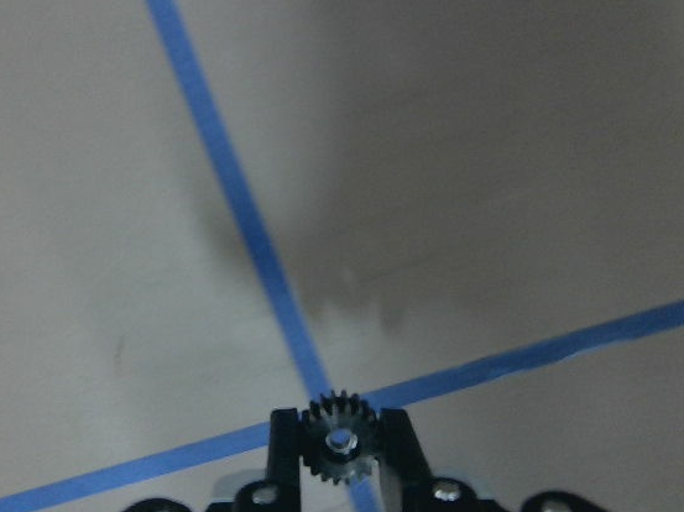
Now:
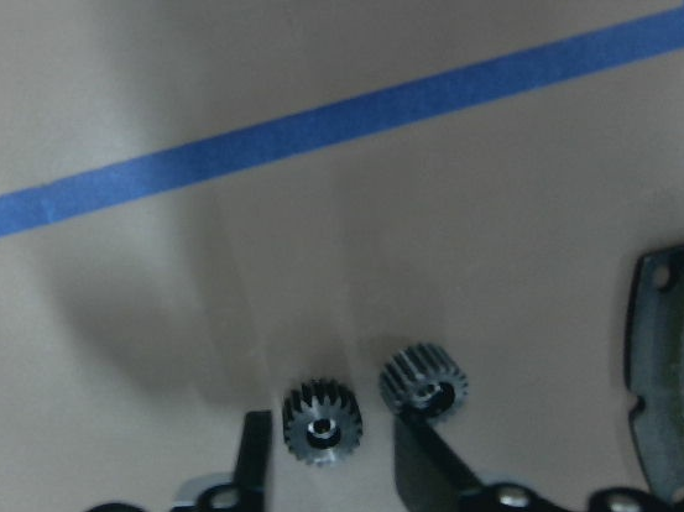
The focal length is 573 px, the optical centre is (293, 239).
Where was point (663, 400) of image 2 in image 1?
out of view
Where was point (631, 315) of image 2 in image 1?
out of view
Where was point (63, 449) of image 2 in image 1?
out of view
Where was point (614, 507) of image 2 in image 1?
on the gripper
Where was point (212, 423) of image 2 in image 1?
out of view
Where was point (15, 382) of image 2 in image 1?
out of view
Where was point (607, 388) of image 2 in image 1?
out of view
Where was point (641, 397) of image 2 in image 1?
out of view
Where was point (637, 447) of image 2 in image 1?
out of view
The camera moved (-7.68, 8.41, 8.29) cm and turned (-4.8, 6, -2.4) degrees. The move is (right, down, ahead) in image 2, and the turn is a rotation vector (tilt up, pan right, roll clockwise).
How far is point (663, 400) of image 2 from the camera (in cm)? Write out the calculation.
In image 1: out of view, so can't triangulate
Depth by eye: about 16.3 cm
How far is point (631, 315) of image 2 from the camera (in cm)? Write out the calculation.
In image 1: out of view, so can't triangulate
Depth by eye: about 16.1 cm
